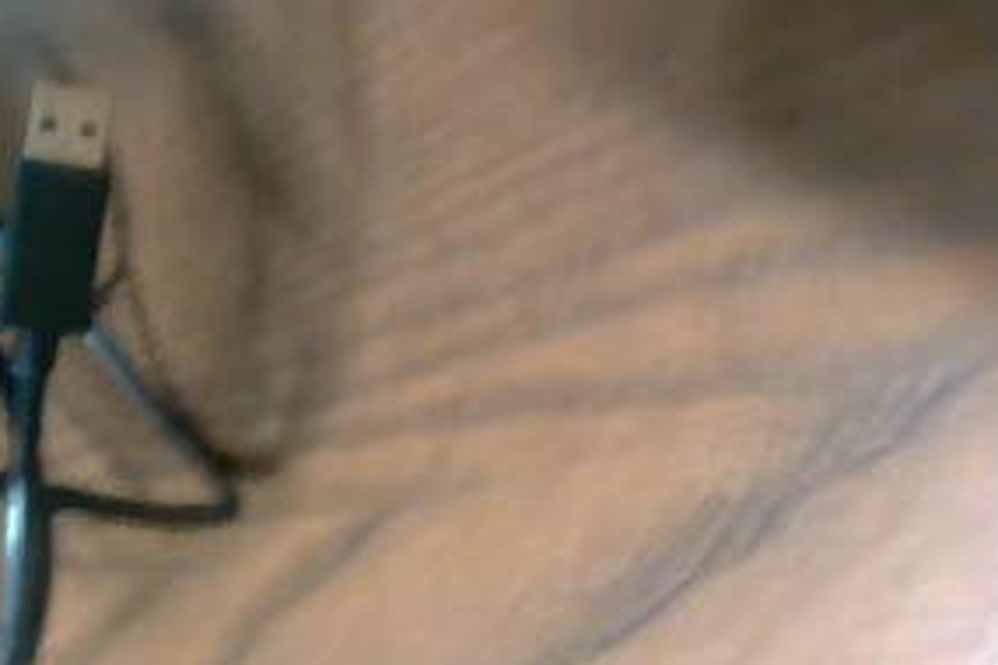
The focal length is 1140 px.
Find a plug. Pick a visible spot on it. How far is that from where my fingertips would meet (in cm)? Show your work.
Where the fingertips would meet: pixel (467, 619), depth ~ 9.5 cm
Plug: pixel (54, 225), depth ~ 17.4 cm
Ahead = object depth - fingertip depth = 17.4 - 9.5 = 7.9 cm
Right of the fingertips ~ -6.4 cm
Down from the fingertips ~ -3.1 cm
Straight-line distance = sqrt(ahead**2 + right**2 + down**2) = sqrt(7.9**2 + (-6.4)**2 + (-3.1)**2) = 10.6 cm
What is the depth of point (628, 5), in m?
0.168
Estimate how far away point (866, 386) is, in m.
0.145
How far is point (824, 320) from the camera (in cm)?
14.8
